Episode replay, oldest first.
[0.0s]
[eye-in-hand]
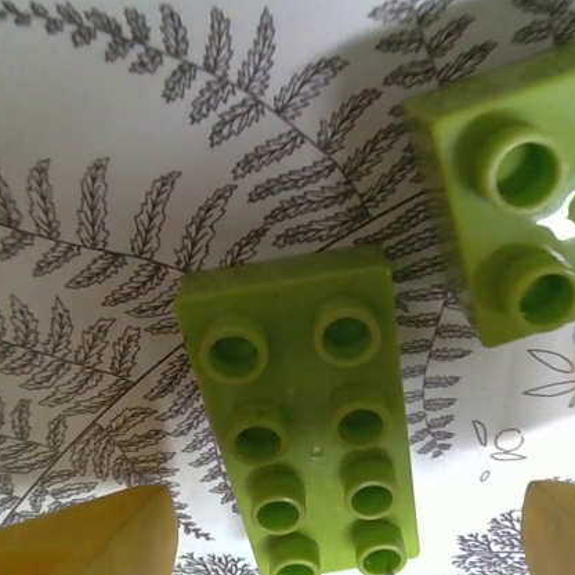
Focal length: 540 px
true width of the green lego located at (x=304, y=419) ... 3.1 centimetres.
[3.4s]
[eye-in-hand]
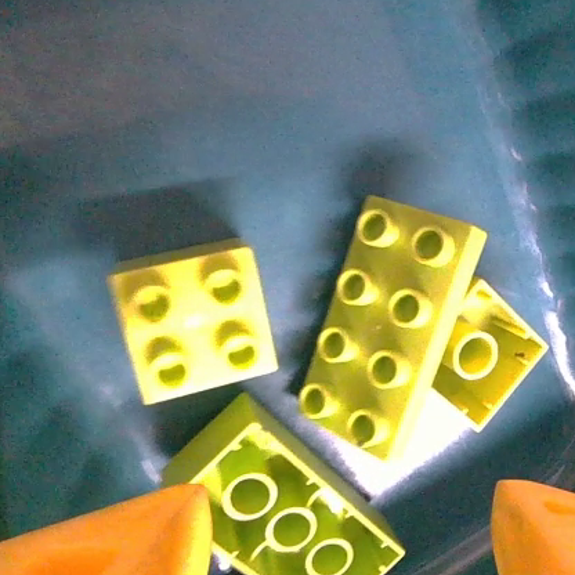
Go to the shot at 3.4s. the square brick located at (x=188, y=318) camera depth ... 12.1 centimetres.
